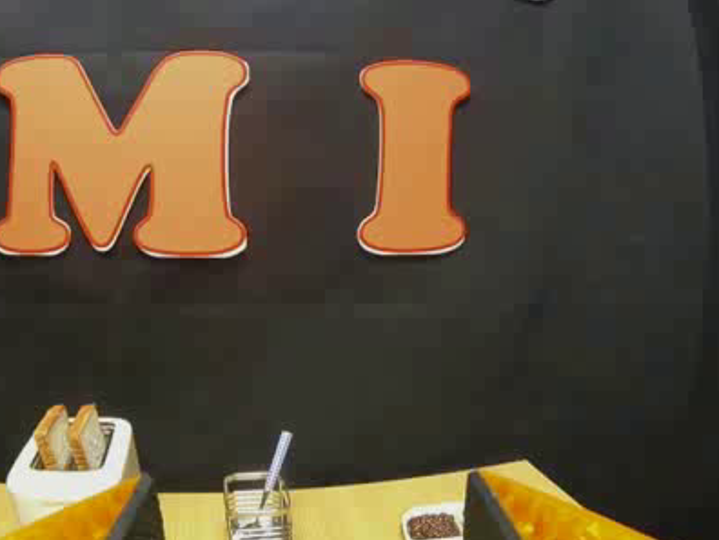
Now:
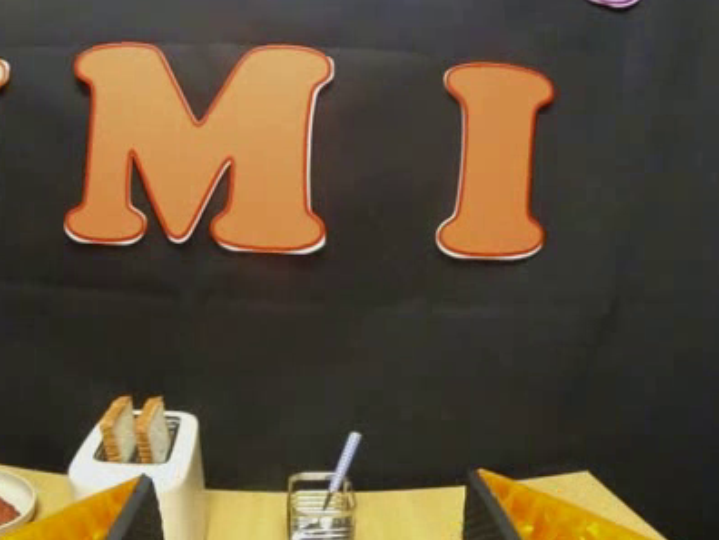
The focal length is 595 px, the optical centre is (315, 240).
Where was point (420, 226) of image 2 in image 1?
[340, 225]
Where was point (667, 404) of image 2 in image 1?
[601, 391]
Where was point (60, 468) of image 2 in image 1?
[1, 478]
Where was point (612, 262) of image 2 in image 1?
[536, 254]
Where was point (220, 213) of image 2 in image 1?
[142, 220]
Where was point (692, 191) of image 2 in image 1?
[615, 181]
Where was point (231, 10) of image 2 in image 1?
[147, 16]
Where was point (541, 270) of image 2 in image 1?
[464, 263]
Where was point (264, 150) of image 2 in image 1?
[182, 155]
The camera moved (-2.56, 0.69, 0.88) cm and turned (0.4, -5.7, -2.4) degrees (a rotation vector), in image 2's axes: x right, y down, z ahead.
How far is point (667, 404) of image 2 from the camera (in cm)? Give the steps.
Same point in image 1: (601, 391)
Lens distortion: too large to triangulate
Estimated depth ≈ 76.1 cm
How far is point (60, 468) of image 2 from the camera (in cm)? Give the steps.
Same point in image 1: (1, 478)
Lens distortion: too large to triangulate
Estimated depth ≈ 76.9 cm
